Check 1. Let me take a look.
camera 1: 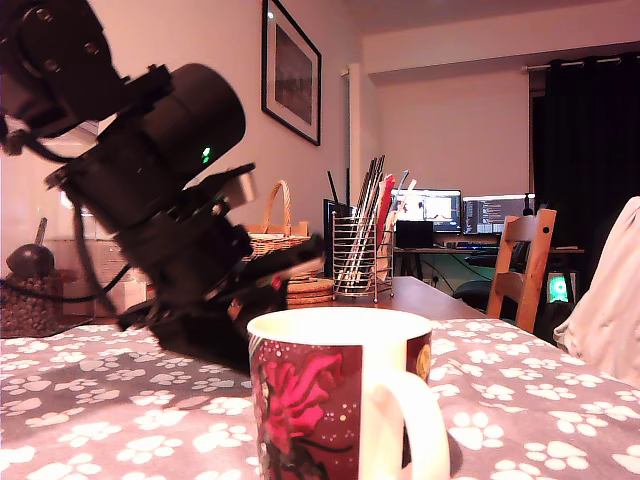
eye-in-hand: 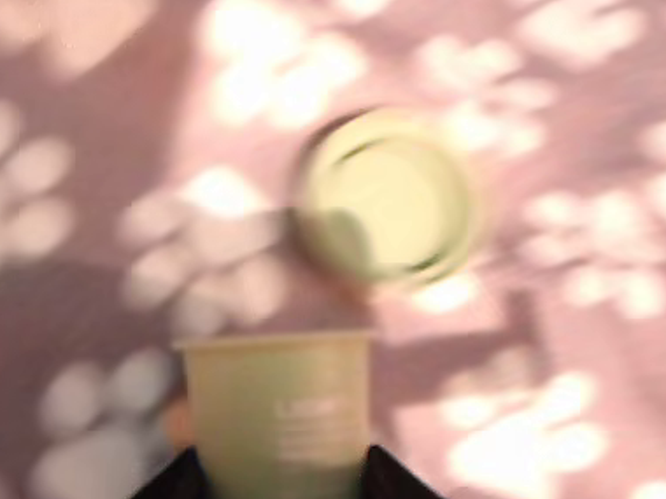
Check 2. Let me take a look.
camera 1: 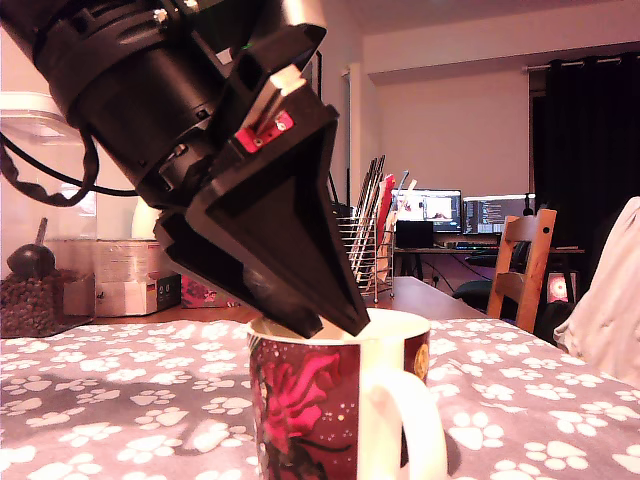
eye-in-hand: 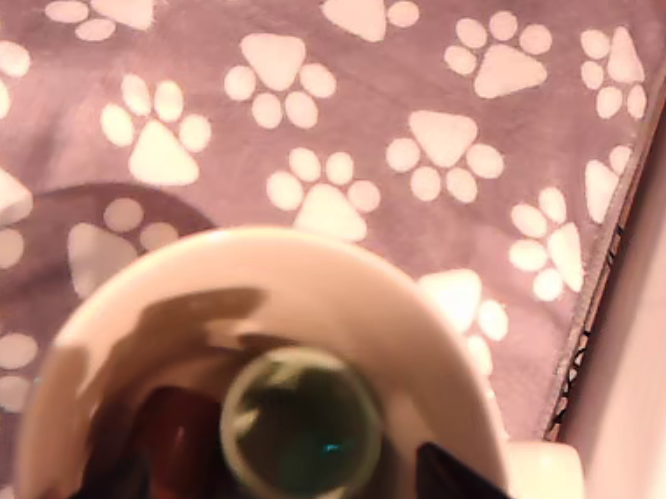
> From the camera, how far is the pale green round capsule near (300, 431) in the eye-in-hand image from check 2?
18.6 centimeters.
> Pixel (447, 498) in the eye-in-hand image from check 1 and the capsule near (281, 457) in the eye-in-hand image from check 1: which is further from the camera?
Pixel (447, 498) in the eye-in-hand image from check 1.
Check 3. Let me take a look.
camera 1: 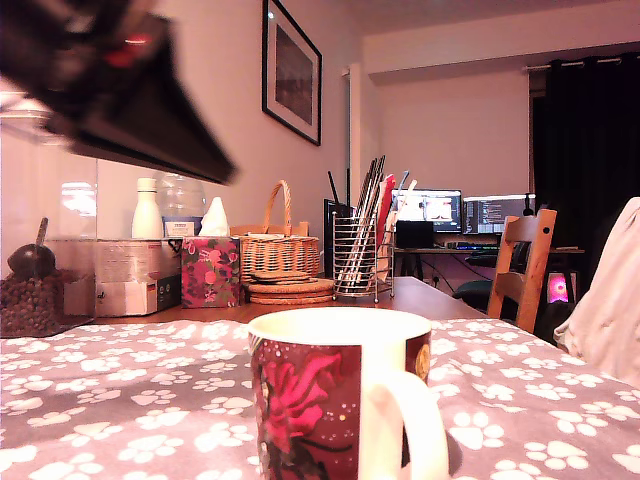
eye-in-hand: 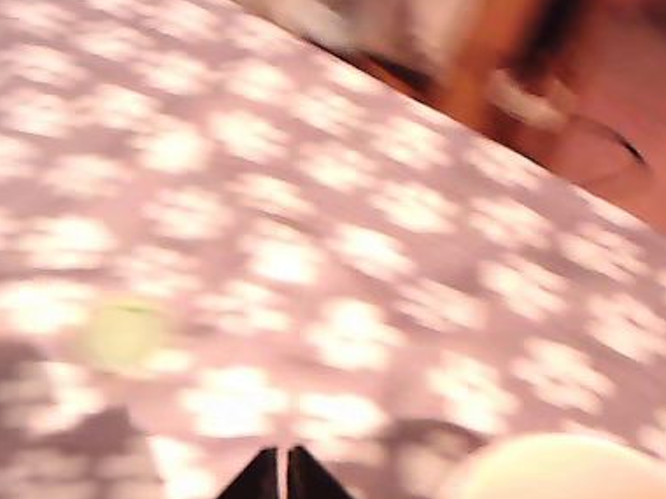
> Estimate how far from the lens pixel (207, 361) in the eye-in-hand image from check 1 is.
11.2 centimeters.
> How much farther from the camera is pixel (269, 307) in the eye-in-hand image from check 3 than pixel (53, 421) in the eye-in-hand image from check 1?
20.2 centimeters.
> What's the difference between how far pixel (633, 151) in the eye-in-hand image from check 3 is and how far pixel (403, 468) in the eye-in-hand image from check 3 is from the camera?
135.6 centimeters.
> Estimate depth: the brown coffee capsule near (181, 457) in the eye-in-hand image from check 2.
16.7 centimeters.
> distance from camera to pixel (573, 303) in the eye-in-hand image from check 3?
36.1 centimeters.
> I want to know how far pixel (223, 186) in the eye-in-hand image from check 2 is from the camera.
22.2 centimeters.
